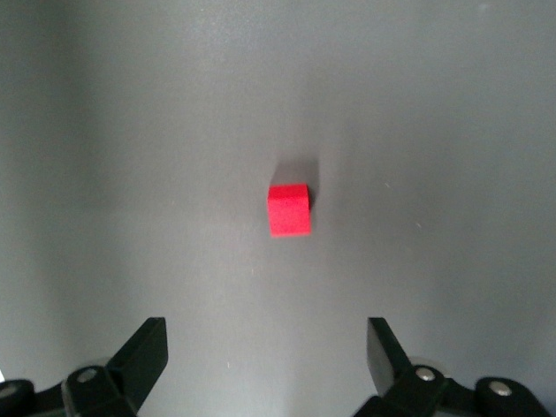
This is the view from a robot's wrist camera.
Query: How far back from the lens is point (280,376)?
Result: Around 17.5 in.
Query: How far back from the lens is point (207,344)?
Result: Around 16.6 in.
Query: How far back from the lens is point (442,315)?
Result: Around 15.4 in.
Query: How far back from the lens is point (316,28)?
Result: Around 10.6 in.
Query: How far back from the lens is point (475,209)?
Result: Around 13.1 in.
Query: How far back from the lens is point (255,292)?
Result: Around 15.2 in.
